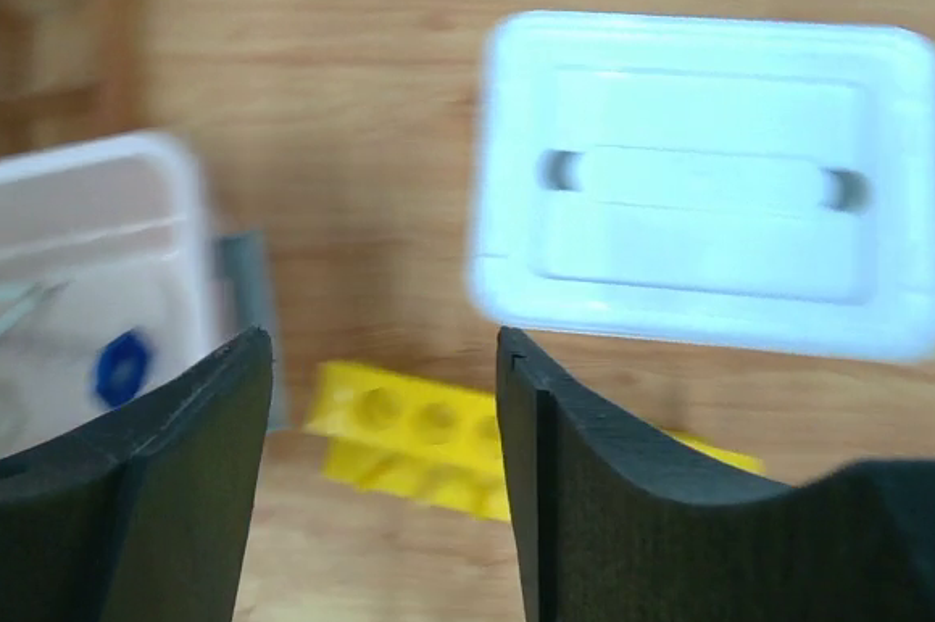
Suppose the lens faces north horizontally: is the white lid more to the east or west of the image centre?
east
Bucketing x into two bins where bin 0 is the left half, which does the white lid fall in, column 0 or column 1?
column 1
